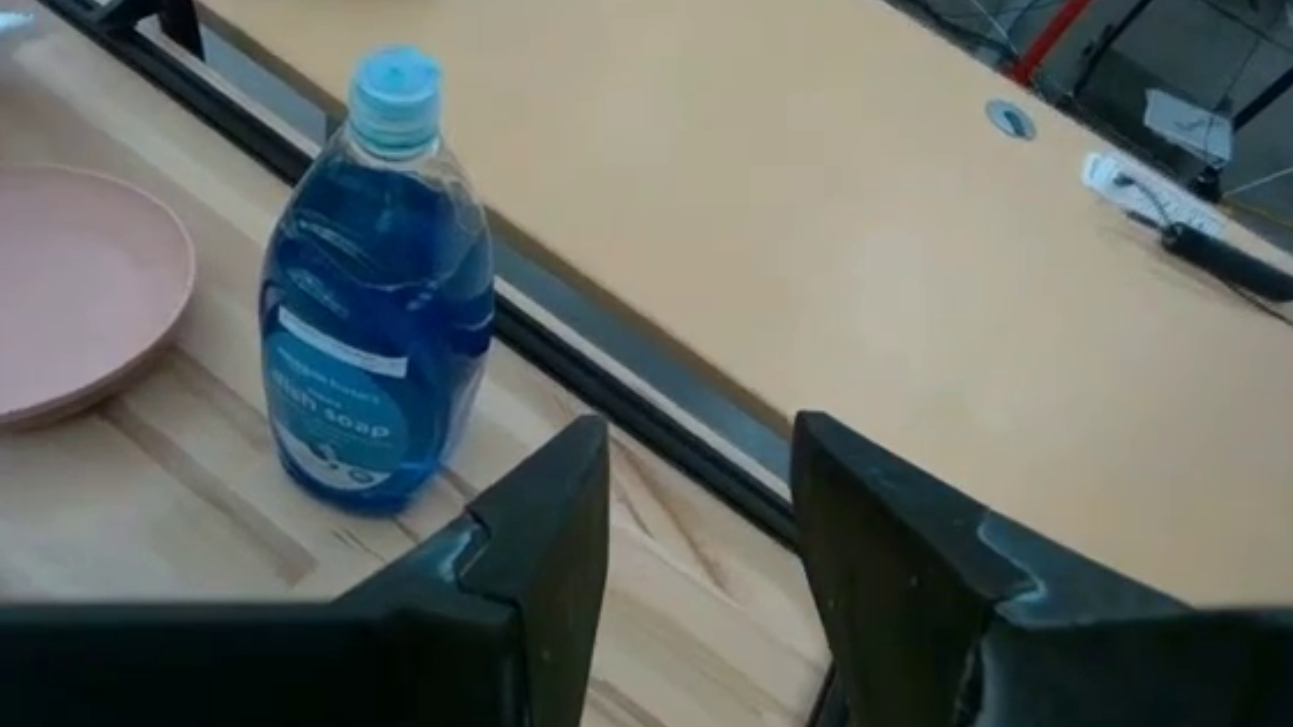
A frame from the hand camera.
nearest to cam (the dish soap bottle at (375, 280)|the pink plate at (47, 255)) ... the dish soap bottle
